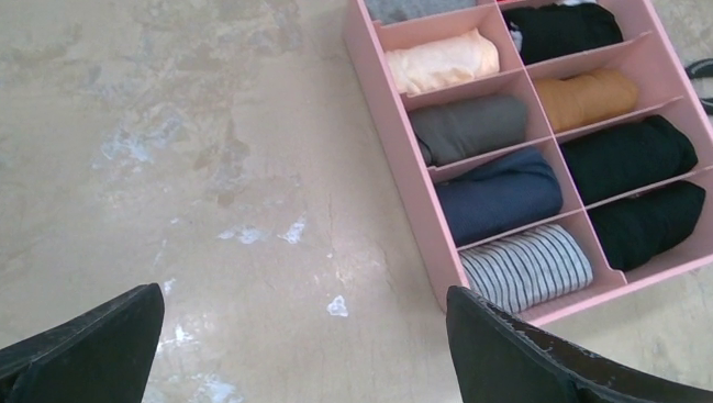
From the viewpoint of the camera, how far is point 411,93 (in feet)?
1.232

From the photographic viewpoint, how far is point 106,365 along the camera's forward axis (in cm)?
10.4

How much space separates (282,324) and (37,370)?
0.296m

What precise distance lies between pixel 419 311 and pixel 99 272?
0.255 meters

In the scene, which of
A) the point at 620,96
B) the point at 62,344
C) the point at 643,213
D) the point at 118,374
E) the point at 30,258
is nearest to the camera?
the point at 62,344

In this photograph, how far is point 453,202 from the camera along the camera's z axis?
0.361m

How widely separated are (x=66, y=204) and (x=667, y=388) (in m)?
0.399

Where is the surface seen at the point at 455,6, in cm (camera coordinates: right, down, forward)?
(8.2, -16.3, 40.6)

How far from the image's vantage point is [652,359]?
1.373ft

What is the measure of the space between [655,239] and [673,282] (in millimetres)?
90

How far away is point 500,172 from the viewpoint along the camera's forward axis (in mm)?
382

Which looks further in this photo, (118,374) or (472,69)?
(472,69)

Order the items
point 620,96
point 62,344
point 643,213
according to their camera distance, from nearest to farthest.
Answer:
1. point 62,344
2. point 643,213
3. point 620,96

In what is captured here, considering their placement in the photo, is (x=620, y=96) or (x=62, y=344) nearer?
(x=62, y=344)

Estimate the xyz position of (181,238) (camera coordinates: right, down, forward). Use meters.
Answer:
(-0.140, 0.030, 0.370)

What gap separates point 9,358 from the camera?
8.2cm

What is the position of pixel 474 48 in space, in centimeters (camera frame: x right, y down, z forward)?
(9.5, -12.5, 39.8)

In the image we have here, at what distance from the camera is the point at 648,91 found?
16.30 inches

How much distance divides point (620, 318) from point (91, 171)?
1.520 ft

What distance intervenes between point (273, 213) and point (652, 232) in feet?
0.977

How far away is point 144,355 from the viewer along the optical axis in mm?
127

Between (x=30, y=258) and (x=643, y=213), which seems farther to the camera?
(x=643, y=213)

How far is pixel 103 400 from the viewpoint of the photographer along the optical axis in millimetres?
103
